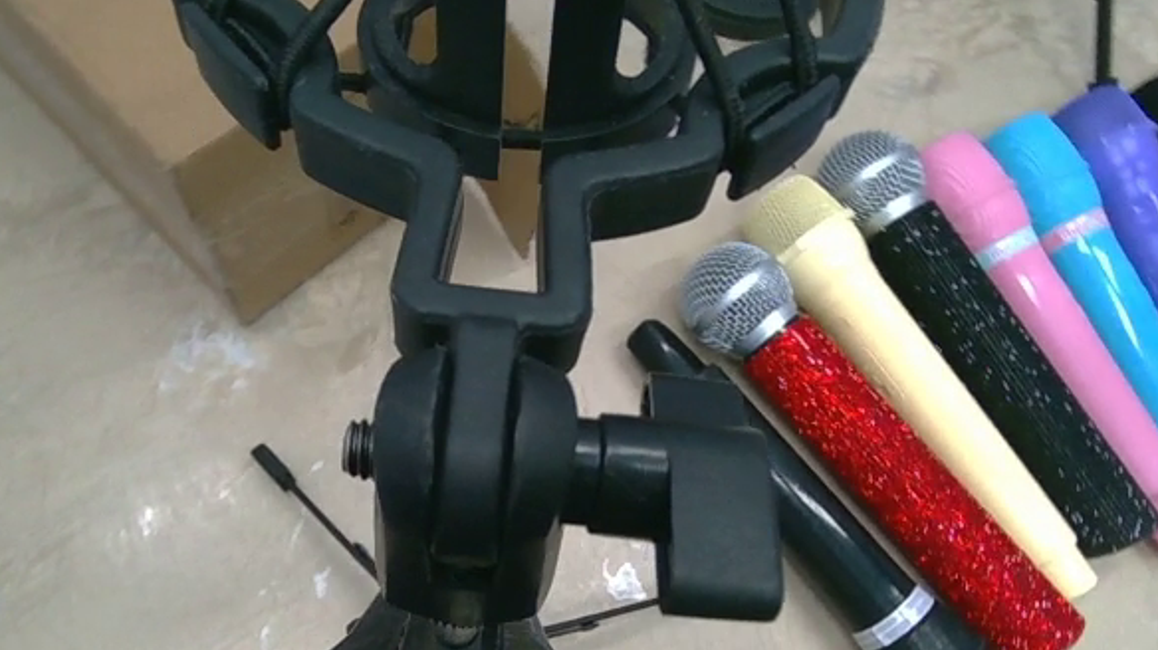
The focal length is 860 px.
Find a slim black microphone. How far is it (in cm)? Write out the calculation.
Position in the image: (938, 280)
Opposite edges: (850, 137), (1121, 547)
Apparent size = √((1121 − 850)² + (547 − 137)²) = 491 px
Real size ≈ 22.9 cm
Distance from the camera = focal length × real size ÷ apparent size = 860 × 22.9 ÷ 491 = 40.1 cm
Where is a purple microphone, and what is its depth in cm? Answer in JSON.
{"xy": [1101, 117], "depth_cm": 43.9}
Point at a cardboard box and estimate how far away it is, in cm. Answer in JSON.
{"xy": [80, 32], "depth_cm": 28.4}
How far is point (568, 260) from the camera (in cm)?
10.2
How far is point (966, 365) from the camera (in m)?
0.406
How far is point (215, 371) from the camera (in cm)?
38.9
